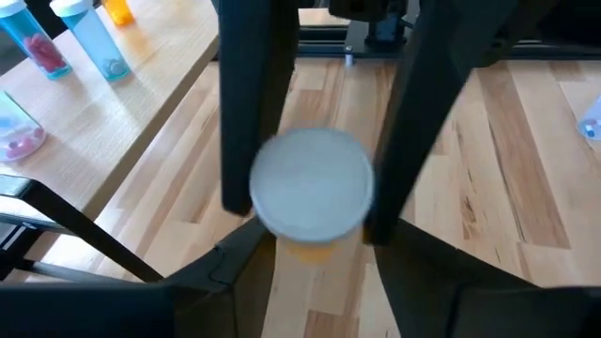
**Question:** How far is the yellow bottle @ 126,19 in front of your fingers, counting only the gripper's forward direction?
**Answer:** 26.8 centimetres

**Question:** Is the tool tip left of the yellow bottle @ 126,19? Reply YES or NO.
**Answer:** NO

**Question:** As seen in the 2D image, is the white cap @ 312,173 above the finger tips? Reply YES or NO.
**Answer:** YES

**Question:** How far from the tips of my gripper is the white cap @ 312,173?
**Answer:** 4.7 centimetres

